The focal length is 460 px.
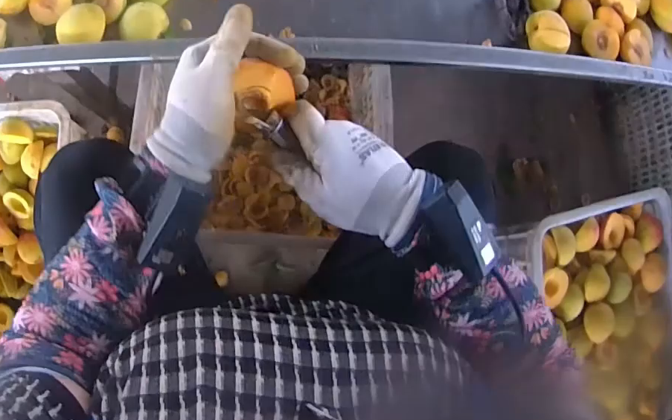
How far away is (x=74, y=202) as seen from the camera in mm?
406

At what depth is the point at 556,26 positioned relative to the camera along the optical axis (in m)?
0.494

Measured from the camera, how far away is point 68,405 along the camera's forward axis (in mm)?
233

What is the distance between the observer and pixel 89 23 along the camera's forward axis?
0.420 metres

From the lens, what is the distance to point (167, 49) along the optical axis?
419mm

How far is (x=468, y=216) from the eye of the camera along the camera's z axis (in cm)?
31.3

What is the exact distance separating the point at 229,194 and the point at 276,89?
0.410 meters

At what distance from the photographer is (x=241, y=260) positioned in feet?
2.783

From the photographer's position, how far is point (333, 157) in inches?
13.35

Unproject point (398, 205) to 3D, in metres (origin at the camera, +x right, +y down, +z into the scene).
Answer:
(0.048, -0.003, 0.351)

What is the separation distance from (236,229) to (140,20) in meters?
0.394

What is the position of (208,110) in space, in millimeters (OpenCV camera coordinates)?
(-90, -71, 312)

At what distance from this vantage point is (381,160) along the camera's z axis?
35.5 cm

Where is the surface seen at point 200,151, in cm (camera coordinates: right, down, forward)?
(-10.0, -4.3, 32.5)
